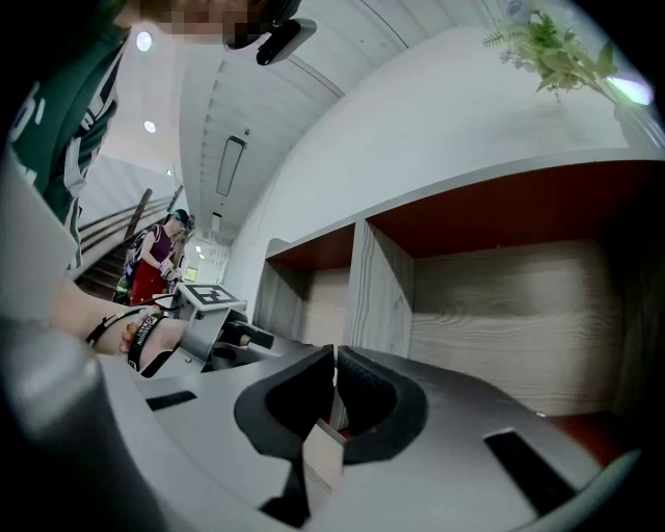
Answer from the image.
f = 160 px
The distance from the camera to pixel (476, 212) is 0.11m.
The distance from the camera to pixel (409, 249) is 0.21m.
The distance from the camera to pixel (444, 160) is 0.23m.
